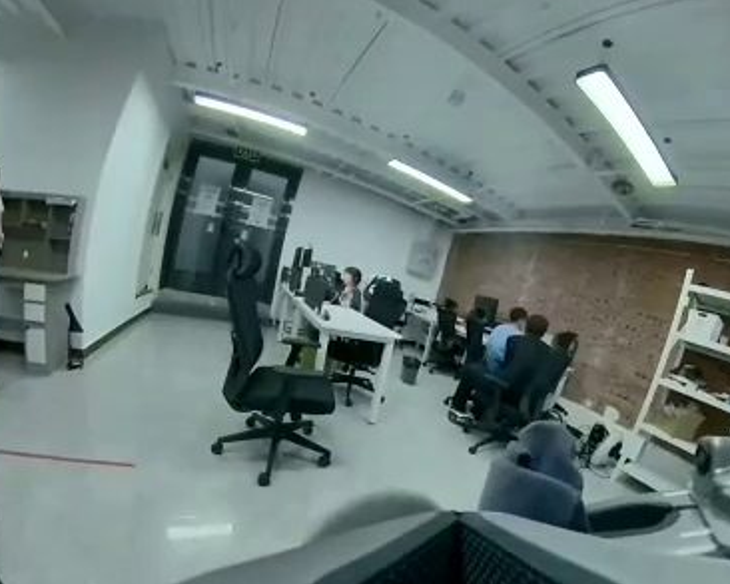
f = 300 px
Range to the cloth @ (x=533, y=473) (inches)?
4.6 inches
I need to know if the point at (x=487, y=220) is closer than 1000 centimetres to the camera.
yes
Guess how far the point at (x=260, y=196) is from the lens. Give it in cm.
506.1 centimetres
